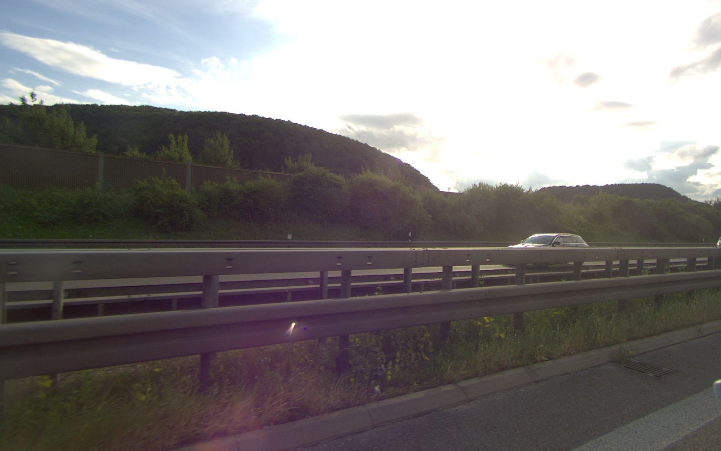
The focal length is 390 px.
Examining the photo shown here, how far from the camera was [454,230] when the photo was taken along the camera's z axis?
33.6 metres

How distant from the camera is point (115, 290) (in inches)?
161

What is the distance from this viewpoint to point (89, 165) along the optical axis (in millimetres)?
23363

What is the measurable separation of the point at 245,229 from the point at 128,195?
22.2 feet

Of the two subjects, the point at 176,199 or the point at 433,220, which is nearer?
the point at 176,199

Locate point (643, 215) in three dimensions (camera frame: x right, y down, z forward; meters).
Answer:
(38.29, -1.35, 52.29)

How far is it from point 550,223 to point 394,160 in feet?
55.0

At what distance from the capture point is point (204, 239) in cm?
1927

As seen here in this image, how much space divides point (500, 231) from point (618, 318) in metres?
32.6

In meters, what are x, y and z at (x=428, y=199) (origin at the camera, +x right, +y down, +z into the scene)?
(5.95, -2.22, 33.57)

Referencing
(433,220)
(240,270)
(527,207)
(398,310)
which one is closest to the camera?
(240,270)

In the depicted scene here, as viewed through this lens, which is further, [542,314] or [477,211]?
[477,211]

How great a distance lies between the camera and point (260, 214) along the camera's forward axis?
2559 cm

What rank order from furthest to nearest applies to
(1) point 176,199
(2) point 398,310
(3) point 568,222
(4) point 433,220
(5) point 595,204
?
(5) point 595,204 > (3) point 568,222 > (4) point 433,220 > (1) point 176,199 > (2) point 398,310

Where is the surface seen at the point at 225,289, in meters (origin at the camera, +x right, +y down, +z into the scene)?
(-1.52, 0.69, 4.34)

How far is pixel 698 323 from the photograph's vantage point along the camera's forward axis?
618cm

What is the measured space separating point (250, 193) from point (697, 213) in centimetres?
7116

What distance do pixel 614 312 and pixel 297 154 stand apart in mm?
30266

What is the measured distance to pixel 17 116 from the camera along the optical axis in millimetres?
23801

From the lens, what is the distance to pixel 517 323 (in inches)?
208

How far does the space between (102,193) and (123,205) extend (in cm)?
117

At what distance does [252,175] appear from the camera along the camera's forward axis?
94.2ft

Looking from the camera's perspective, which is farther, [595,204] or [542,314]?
[595,204]
